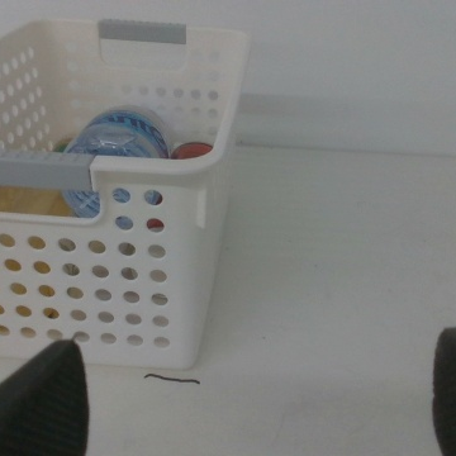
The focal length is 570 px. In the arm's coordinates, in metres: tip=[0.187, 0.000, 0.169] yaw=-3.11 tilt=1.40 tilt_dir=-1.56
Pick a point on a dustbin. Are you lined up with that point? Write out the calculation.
Dustbin: pixel (53, 285)
Going straight down, the gripper lands: below the picture
Offset right in the picture ~ -0.093 m
Offset up in the picture ~ 0.152 m
Picture right, in the arm's axes = (cos(yaw), sin(yaw)) = (cos(-3.11), sin(-3.11)) = (-1.000, -0.032)
Picture up, in the arm's axes = (-sin(yaw), cos(yaw)) = (0.032, -1.000)
Move = offset right * picture right + offset up * picture up = -0.093 * (-1.000, -0.032) + 0.152 * (0.032, -1.000) = (0.098, -0.149) m
Target = tip + move = (0.187, 0.000) + (0.098, -0.149) = (0.285, -0.149) m
Length of the move = sqrt(0.098**2 + (-0.149)**2) = 0.178 m
Lined up (within 0.02 m)? 0.178 >= 0.02, so no
